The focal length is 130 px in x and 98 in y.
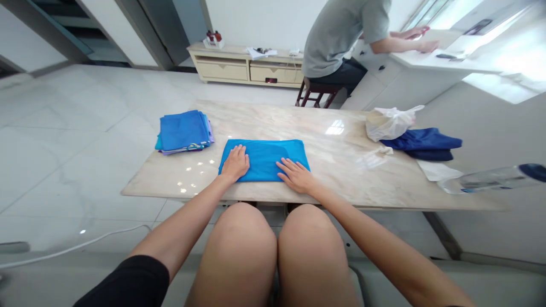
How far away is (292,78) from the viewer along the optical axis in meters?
1.650

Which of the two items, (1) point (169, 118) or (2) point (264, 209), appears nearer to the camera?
(1) point (169, 118)

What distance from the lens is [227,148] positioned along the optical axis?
0.548 metres

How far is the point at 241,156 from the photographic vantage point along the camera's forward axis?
18.79 inches

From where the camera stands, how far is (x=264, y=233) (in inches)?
8.61

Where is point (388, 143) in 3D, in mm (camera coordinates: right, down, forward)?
(559, -69, 631)

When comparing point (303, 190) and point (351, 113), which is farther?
point (351, 113)

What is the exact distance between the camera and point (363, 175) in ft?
1.661

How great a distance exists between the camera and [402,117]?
553 millimetres

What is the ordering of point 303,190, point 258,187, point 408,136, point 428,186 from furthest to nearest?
point 408,136
point 428,186
point 258,187
point 303,190

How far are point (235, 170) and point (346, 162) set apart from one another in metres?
0.435

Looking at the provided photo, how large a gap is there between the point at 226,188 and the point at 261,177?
12.8cm

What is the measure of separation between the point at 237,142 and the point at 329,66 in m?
0.954

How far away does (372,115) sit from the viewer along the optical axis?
62.4 centimetres

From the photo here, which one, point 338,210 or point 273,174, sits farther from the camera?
point 273,174

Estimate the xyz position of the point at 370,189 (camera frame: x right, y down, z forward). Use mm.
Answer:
(359, 169, 477)

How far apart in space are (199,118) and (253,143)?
26.4cm

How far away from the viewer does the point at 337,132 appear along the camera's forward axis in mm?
652

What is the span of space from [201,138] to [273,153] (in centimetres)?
29.3

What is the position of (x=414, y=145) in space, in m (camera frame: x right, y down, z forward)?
(0.622, -0.048, 0.575)

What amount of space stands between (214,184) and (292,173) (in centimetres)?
24.0

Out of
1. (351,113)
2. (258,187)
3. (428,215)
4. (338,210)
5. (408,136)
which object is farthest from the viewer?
(428,215)

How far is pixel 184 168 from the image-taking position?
48.9 cm
